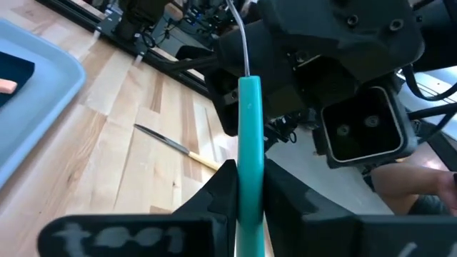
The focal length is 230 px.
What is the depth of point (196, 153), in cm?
45.5
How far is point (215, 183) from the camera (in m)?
0.079
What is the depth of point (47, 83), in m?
0.340
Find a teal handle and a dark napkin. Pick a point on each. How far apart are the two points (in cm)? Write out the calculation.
Teal handle: at (250, 224), depth ≈ 8.8 cm
Dark napkin: at (16, 68), depth ≈ 30.7 cm
Gap in the image plane ≈ 31.7 cm
Depth gap = 30.7 − 8.8 = 21.9 cm
Total distance = √(gap in the image plane² + depth gap²) = √(31.7² + 21.9²) = 38.5 cm
